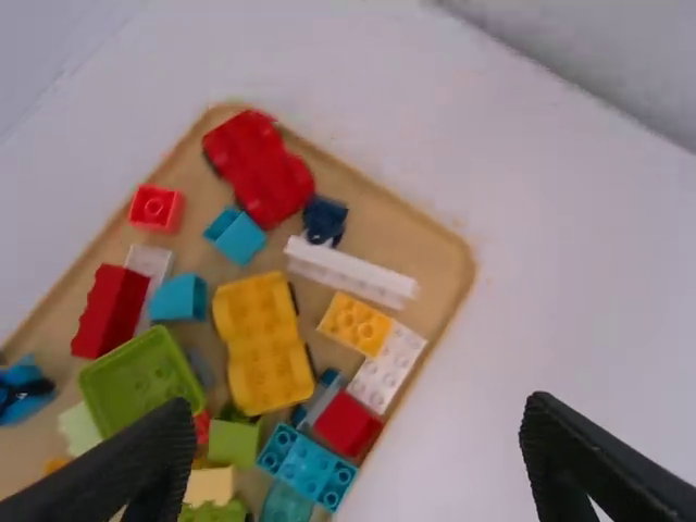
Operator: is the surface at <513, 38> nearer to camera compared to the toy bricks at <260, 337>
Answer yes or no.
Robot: no
